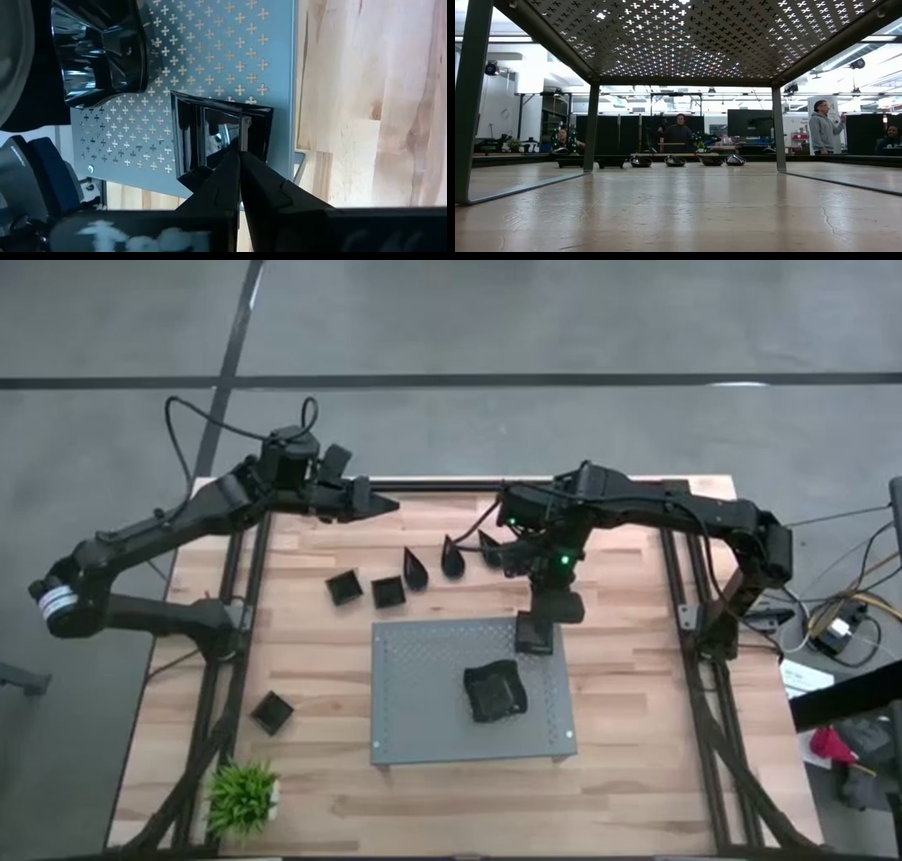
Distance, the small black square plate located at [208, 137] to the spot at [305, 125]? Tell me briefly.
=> Looks like 7.1 inches.
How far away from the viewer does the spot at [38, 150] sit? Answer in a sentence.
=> I'd say 45.5 inches.
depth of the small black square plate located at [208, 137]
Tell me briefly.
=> Maybe 5.7 inches.
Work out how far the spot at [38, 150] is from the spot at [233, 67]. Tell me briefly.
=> 54.8 inches
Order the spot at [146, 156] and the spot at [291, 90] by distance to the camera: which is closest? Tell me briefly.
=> Closer: the spot at [291, 90]
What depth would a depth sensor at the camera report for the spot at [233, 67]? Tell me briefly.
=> 6.2 inches or so.
